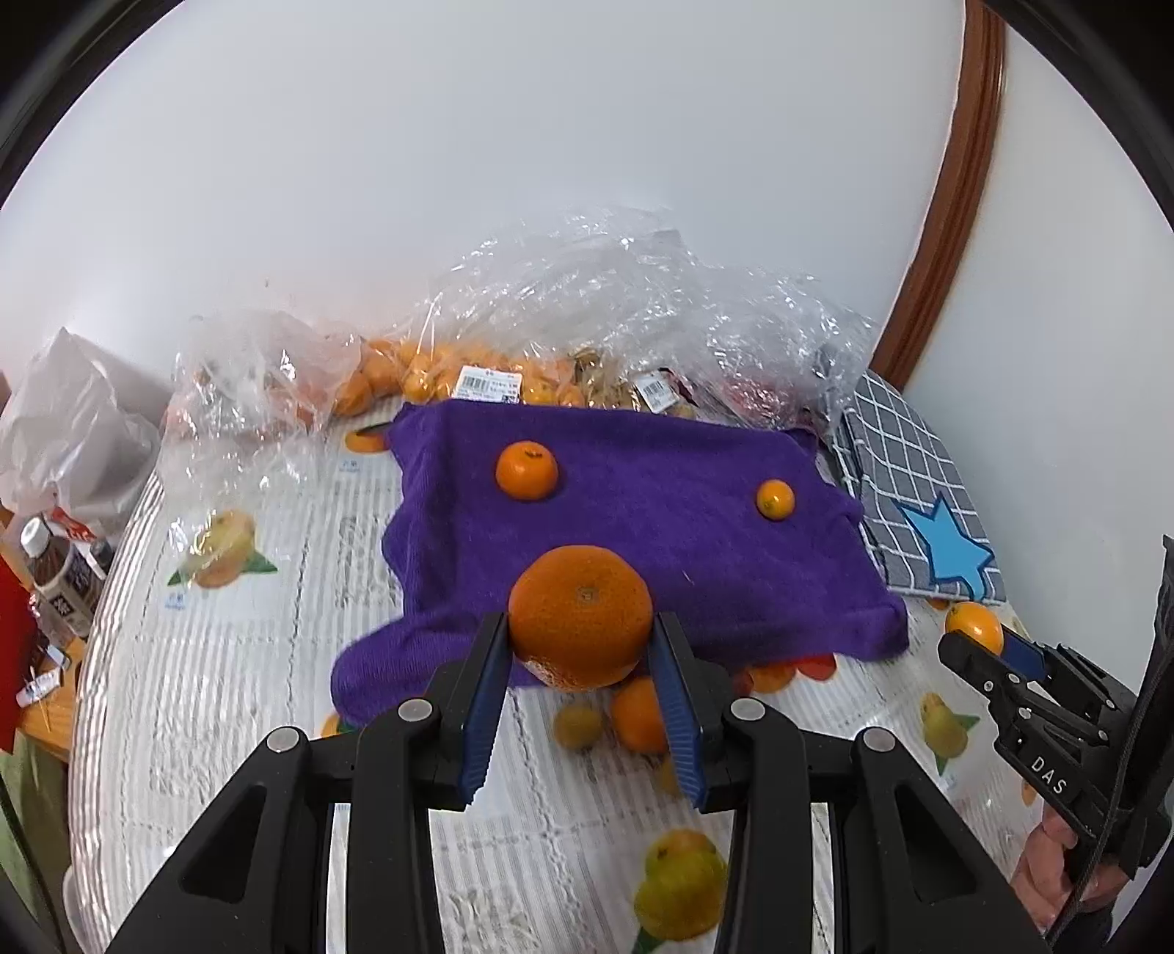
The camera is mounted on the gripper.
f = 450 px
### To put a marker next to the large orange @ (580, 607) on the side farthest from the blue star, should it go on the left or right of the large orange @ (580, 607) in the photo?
left

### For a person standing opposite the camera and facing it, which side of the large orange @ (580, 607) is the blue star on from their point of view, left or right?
left

